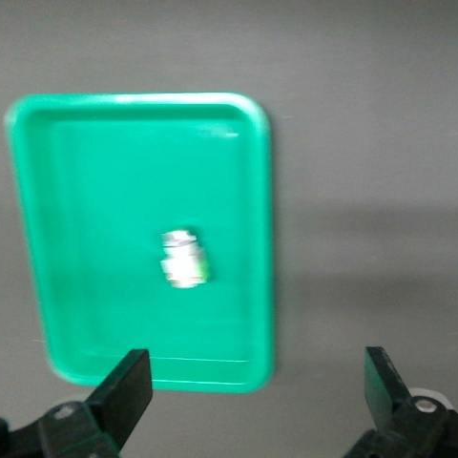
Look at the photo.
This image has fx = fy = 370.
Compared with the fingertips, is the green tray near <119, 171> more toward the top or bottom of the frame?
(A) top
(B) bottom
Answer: A
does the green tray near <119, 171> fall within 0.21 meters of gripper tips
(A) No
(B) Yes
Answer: A
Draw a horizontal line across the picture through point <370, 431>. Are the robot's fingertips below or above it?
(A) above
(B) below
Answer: A
